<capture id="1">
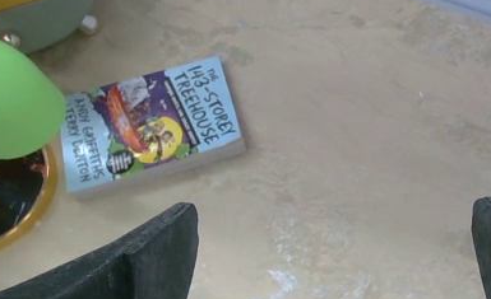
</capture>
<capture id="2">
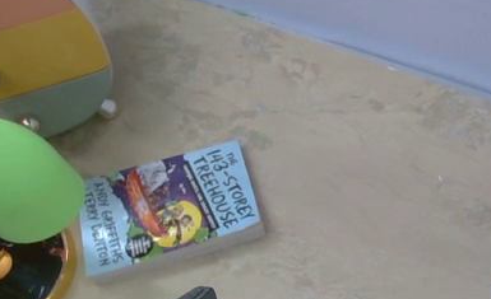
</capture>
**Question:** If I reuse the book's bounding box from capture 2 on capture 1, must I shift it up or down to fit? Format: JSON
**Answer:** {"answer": "up"}

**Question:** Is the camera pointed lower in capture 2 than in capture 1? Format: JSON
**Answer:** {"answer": "no"}

